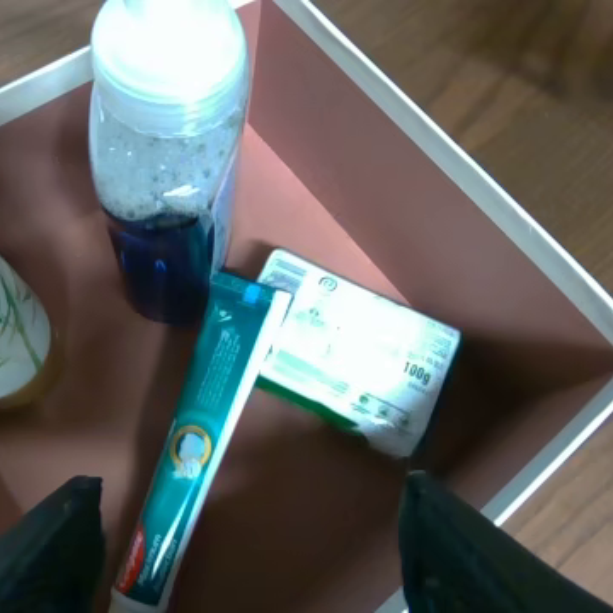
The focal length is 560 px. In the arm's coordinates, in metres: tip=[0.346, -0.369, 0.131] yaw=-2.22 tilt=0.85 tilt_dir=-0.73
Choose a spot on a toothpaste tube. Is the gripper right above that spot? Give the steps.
Toothpaste tube: at (247, 305)
Going straight down, the gripper lands at: (205, 521)
Gap right in the image: about 0.013 m
Gap up in the image: about 0.077 m
Image right, in the arm's axes = (cos(yaw), sin(yaw)) = (cos(-2.22), sin(-2.22)) = (-0.605, -0.797)
Image up, in the arm's axes = (-sin(yaw), cos(yaw)) = (0.797, -0.605)
Move = gap right * image right + gap up * image up = 0.013 * (-0.605, -0.797) + 0.077 * (0.797, -0.605) = (0.054, -0.057) m
Goal = tip + move = (0.346, -0.369) + (0.054, -0.057) = (0.400, -0.426) m
Distance to move = sqrt(0.054^2 + (-0.057)^2) = 0.079 m
Lined up (within 0.02 m)? 0.079 >= 0.02, so no
